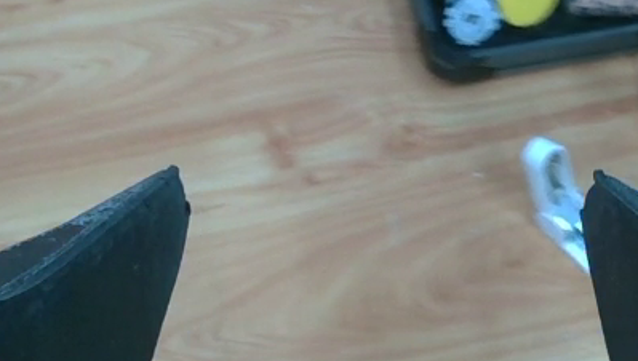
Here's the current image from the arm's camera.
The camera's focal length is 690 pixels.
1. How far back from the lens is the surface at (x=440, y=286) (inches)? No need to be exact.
Roughly 18 inches.
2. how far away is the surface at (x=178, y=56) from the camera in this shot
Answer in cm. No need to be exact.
Somewhere near 52 centimetres.
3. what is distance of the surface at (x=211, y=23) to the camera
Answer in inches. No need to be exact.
It's 21 inches away.
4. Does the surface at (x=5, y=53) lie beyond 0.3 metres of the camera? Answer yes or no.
yes
